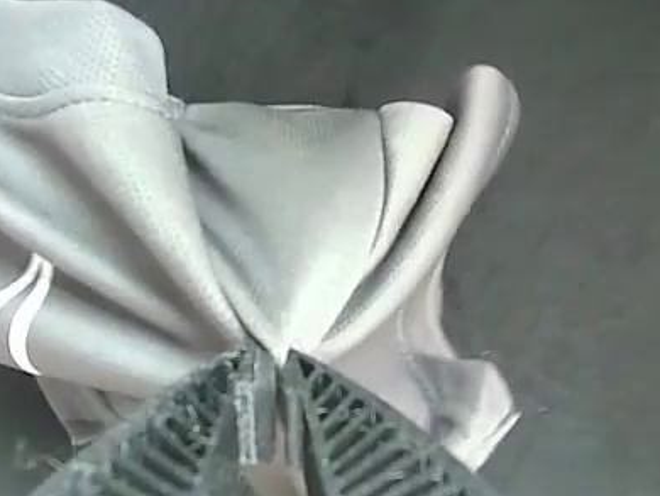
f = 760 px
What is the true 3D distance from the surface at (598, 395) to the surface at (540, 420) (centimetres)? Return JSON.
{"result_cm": 2.2}
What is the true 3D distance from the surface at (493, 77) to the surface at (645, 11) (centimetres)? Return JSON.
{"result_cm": 5.7}
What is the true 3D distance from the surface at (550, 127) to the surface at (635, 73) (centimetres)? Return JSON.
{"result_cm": 3.3}
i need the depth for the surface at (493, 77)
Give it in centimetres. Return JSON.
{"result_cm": 24.6}
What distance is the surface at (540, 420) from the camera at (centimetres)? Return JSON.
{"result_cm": 26.6}
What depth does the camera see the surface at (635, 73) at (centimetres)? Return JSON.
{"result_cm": 25.5}
